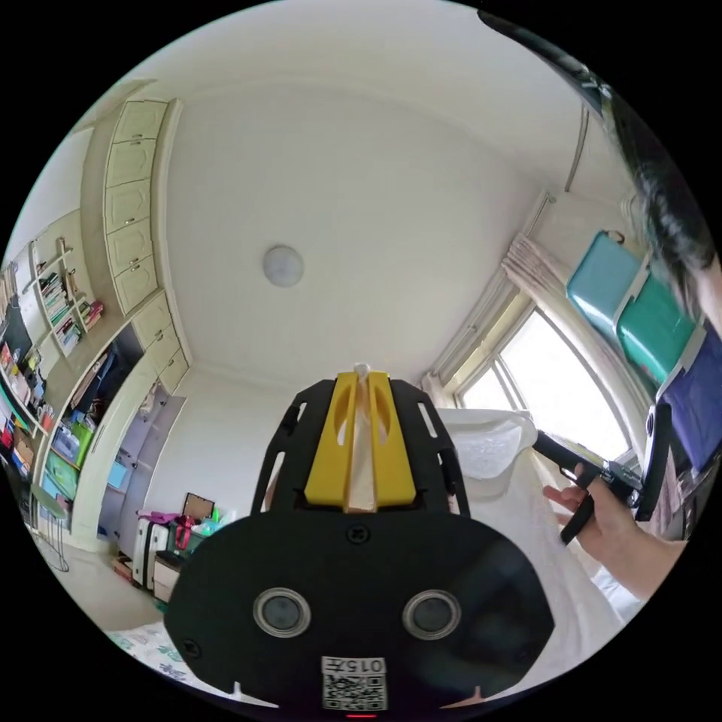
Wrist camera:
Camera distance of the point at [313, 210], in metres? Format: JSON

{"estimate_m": 2.13}

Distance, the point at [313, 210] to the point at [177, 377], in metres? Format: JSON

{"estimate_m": 4.17}

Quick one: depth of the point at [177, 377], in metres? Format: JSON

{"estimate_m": 3.43}

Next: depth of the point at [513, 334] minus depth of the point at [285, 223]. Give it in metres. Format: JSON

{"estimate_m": 0.42}

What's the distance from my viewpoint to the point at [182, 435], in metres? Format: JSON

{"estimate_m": 2.86}

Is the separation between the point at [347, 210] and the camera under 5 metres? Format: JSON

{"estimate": true}

